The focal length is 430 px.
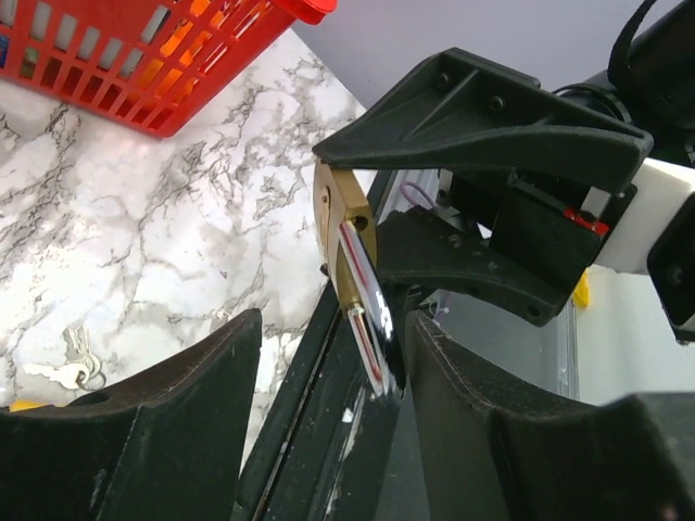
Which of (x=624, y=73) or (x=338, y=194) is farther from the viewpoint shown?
(x=624, y=73)

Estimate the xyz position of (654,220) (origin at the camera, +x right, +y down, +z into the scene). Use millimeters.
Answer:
(127, -19, 176)

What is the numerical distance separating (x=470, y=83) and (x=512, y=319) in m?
0.678

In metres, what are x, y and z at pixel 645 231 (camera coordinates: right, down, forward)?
(0.127, -0.015, 0.181)

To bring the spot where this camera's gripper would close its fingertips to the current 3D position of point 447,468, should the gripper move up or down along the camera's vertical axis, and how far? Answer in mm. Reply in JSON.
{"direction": "down", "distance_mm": 22}

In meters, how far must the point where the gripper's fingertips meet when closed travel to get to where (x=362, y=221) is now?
0.040

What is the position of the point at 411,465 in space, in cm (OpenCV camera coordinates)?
(7.2, 23.7, 50.3)

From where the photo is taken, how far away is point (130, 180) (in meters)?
0.395

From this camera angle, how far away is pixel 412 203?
0.687 meters

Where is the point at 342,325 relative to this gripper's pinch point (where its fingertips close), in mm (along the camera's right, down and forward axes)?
(-3, 52, 360)

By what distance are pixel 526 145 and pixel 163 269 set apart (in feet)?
1.089

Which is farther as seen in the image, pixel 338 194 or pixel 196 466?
pixel 338 194

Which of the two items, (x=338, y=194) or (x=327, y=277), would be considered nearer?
(x=338, y=194)

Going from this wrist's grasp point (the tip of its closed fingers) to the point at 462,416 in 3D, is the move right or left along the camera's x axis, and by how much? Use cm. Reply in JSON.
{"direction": "right", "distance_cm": 2.6}

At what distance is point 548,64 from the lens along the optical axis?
0.624 metres

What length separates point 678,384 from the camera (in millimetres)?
2052

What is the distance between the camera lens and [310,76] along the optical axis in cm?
63.4

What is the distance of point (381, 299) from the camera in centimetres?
14.6

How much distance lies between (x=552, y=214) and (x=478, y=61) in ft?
0.251

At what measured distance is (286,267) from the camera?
0.483 metres

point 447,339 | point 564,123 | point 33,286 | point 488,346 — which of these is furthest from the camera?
point 488,346

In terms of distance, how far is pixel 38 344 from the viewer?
1.005ft

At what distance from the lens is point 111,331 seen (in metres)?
0.341

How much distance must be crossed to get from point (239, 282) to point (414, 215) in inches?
9.55

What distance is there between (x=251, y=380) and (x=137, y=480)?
0.071 metres

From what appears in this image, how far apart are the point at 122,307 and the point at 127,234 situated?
67 millimetres

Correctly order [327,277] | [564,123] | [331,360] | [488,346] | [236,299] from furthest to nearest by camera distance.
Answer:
[488,346]
[327,277]
[331,360]
[236,299]
[564,123]
